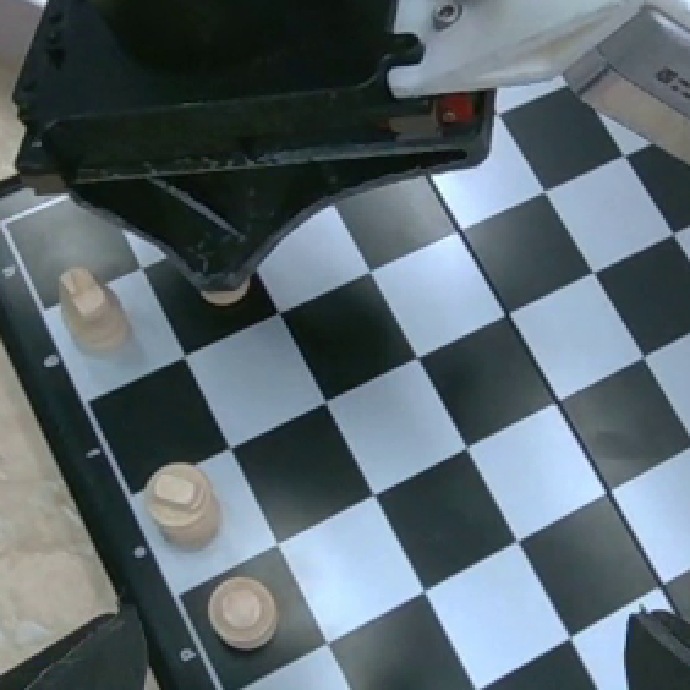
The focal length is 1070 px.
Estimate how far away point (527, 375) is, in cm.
33.3
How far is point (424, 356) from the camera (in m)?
0.33
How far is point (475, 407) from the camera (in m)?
0.33
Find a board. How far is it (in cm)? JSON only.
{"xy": [588, 387], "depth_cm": 33.4}
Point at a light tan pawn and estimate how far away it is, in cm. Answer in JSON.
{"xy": [91, 314], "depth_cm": 30.4}
